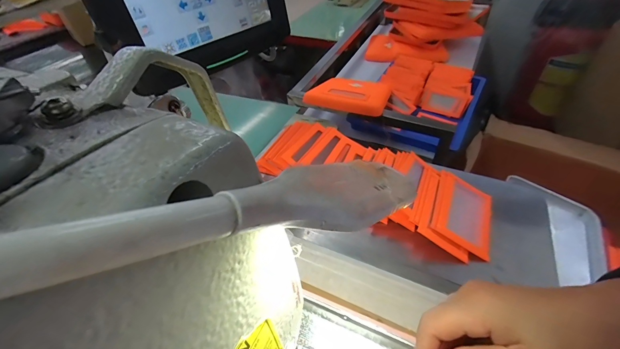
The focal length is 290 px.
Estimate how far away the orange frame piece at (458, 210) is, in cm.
36.0
